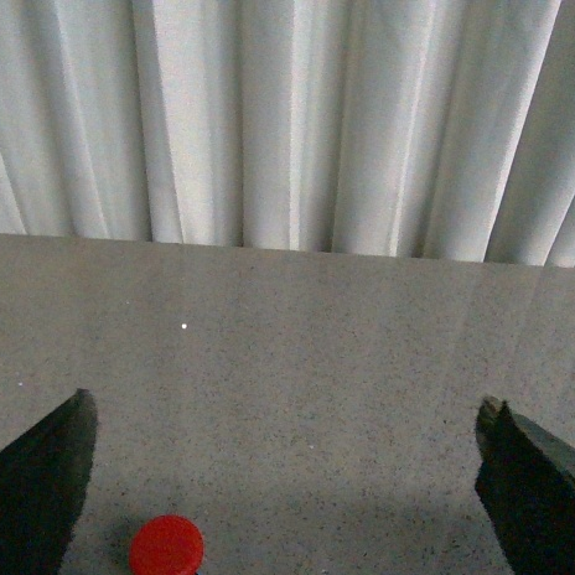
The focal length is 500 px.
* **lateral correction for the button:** left
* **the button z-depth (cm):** 25.0
